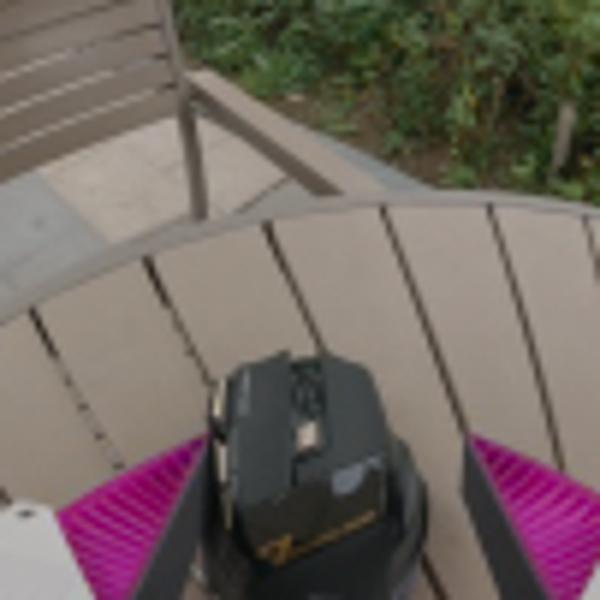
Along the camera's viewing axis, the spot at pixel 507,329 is 257 millimeters out.
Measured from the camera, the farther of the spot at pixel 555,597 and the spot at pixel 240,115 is the spot at pixel 240,115.
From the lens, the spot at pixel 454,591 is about 174 millimeters away.
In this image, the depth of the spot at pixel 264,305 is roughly 267 millimeters.
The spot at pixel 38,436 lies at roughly 213 millimeters from the camera.
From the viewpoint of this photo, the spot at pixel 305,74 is 1847 millimeters away.
